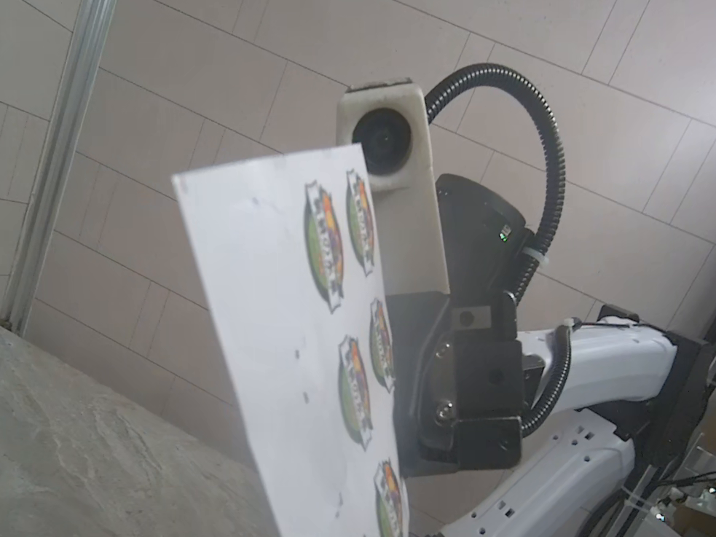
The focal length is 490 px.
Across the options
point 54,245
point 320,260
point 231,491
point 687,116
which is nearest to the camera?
point 320,260

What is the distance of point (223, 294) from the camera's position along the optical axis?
6.0 cm

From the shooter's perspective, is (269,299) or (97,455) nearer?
(269,299)

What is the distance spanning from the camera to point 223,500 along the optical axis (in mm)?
586

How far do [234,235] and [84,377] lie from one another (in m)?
0.788

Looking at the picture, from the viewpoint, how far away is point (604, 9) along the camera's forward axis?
68.6cm

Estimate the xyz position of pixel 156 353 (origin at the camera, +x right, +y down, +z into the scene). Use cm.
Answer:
(-33.5, 13.4, 77.6)

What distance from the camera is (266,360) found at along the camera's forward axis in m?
0.068

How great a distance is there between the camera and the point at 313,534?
0.237ft

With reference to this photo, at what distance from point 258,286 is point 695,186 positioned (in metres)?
0.757

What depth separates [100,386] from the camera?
715 mm

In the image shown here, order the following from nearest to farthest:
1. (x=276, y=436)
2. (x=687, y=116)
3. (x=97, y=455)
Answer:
(x=276, y=436)
(x=97, y=455)
(x=687, y=116)

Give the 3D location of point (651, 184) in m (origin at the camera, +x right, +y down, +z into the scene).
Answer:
(0.378, -0.095, 0.681)

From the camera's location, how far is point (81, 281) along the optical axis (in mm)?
791

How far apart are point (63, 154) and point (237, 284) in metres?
0.861

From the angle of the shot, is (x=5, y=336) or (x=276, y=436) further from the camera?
(x=5, y=336)

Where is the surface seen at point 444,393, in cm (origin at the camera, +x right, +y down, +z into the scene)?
(3.2, 4.6, 18.5)

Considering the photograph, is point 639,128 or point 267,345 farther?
point 639,128

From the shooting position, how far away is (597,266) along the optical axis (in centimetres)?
69.0

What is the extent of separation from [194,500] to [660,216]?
2.262 ft

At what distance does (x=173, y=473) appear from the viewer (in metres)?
0.594

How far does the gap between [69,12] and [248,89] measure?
27.5 centimetres

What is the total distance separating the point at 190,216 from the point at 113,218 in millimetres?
820
